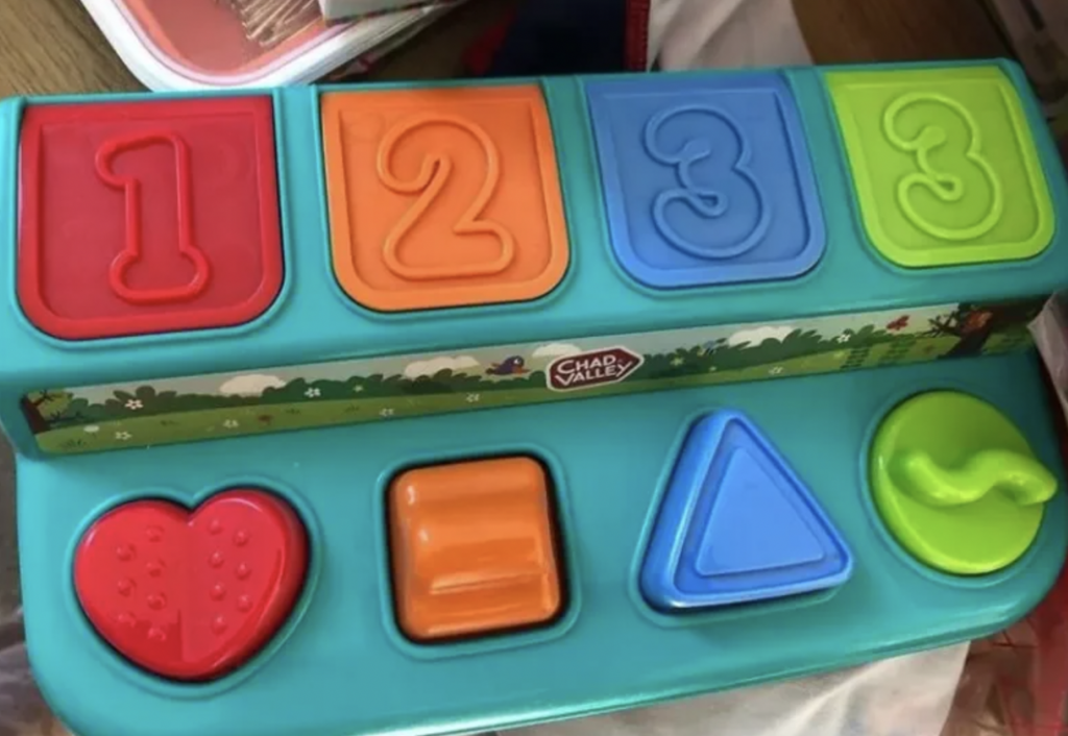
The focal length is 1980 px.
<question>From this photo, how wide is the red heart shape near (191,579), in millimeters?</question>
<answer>I'd estimate 57 millimeters.</answer>
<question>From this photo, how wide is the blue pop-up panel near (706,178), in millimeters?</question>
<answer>I'd estimate 65 millimeters.</answer>
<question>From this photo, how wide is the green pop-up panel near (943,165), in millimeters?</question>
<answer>I'd estimate 56 millimeters.</answer>
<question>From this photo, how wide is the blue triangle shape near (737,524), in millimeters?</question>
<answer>I'd estimate 49 millimeters.</answer>
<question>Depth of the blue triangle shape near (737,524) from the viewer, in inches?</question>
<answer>19.9 inches, roughly.</answer>
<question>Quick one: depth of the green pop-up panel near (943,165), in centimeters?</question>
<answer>Close to 53.4 centimeters.</answer>
